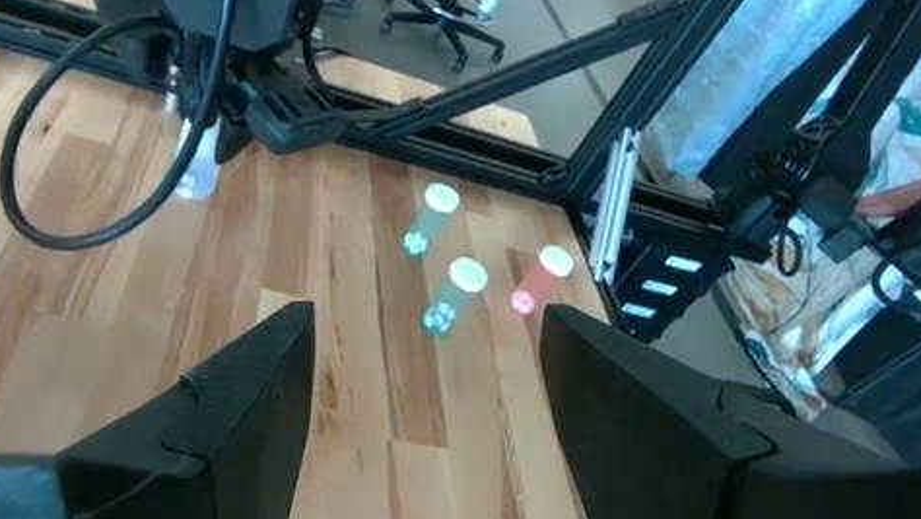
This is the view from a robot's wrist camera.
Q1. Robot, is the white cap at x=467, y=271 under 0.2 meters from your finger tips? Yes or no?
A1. no

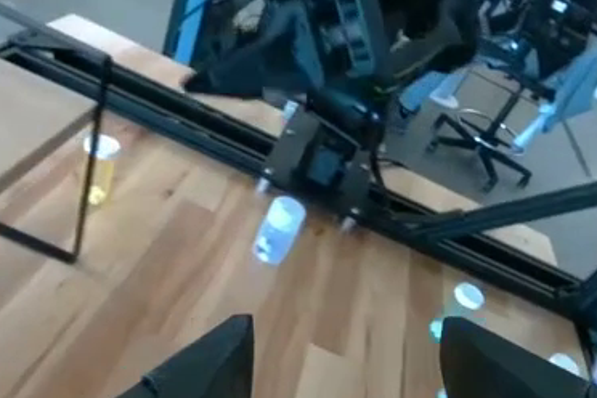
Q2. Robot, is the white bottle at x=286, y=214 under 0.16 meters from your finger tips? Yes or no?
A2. no

